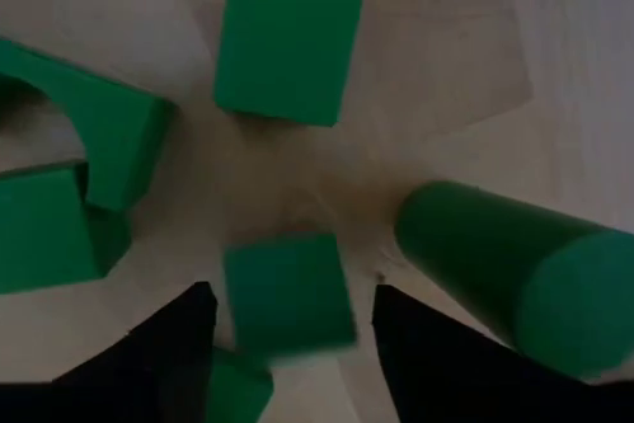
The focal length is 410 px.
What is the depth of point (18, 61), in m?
0.091
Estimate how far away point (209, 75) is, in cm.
12.0
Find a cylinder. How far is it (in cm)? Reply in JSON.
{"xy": [516, 272], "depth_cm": 7.8}
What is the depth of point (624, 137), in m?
0.126
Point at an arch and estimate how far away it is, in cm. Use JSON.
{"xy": [83, 104], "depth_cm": 9.4}
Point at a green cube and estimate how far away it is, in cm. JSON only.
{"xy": [290, 295], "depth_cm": 10.6}
